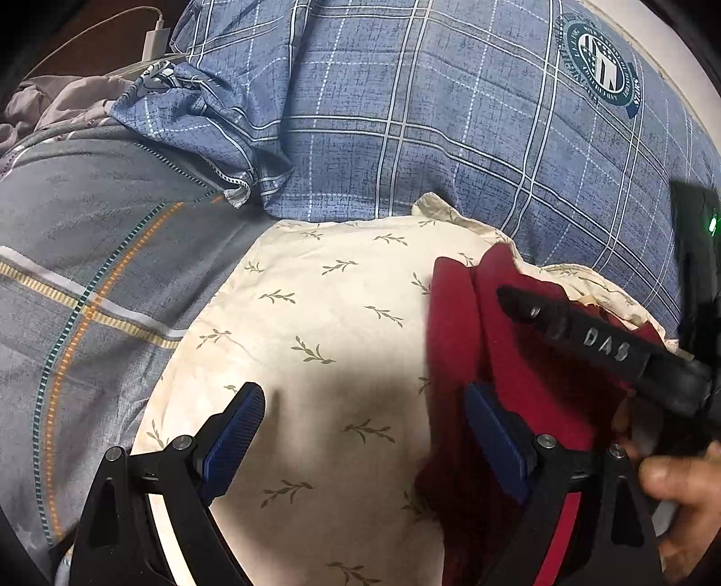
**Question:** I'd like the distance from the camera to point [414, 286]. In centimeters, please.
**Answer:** 19.4

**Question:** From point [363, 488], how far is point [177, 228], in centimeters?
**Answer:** 20.7

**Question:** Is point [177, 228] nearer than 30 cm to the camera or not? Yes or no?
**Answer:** yes

